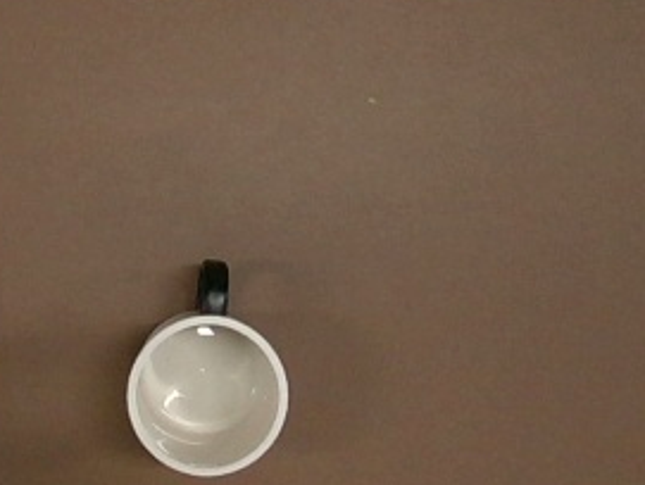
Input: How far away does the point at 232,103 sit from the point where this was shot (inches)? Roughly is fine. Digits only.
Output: 24
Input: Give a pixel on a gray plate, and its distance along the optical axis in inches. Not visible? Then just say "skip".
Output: skip
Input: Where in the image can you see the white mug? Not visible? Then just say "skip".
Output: 205,398
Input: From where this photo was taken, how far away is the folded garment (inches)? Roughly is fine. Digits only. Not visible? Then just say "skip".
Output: skip
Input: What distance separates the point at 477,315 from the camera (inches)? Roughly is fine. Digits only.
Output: 26
